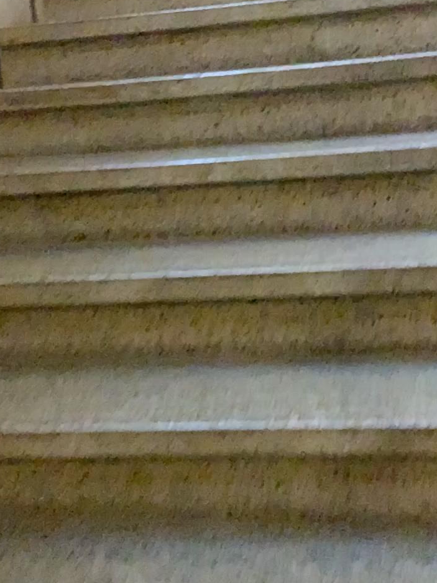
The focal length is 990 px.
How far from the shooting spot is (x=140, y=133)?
7.33ft

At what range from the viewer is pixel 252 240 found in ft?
6.06

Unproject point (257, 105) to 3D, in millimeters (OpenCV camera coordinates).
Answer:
(90, -430, 2269)

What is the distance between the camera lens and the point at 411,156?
1.97m

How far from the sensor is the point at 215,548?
4.84 feet

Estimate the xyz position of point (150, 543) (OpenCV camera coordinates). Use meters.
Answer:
(-0.10, 0.38, 1.51)

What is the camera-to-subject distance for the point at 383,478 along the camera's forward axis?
56.9 inches

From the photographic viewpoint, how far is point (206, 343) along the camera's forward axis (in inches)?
71.1

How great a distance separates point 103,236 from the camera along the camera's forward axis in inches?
78.1

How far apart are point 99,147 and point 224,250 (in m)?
0.53

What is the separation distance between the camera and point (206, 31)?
2.57 m

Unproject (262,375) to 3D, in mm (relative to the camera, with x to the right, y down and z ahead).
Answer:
(73, 141, 1668)

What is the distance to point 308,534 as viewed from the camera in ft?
4.89
